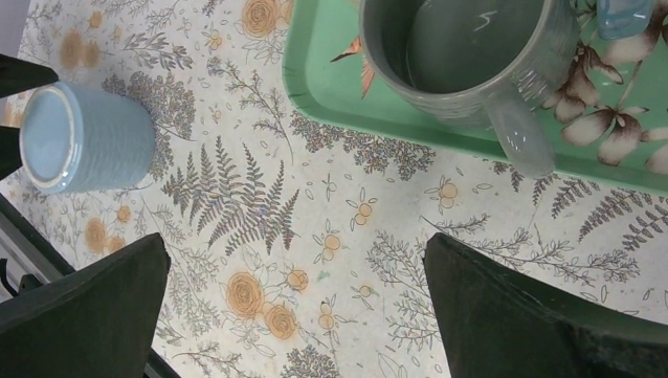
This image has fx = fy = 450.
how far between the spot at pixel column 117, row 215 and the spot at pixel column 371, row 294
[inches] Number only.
11.5
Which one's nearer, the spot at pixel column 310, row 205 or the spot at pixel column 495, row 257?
spot at pixel column 495, row 257
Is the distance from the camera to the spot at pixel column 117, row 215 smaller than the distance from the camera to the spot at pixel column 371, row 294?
no
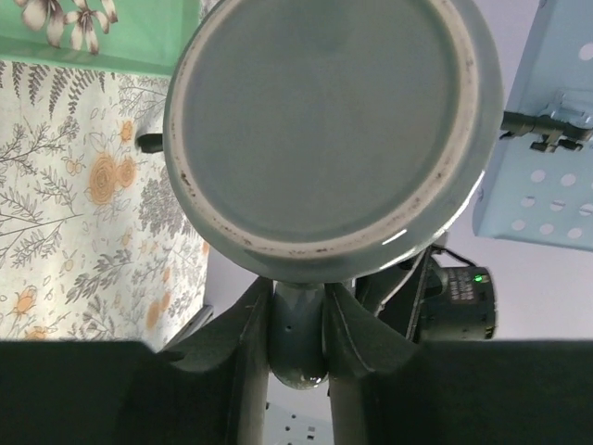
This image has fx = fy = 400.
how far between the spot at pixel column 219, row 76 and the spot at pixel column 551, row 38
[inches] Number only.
21.3
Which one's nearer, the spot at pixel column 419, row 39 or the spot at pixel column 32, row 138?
spot at pixel column 419, row 39
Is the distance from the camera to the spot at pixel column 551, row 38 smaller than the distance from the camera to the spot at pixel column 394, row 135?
no
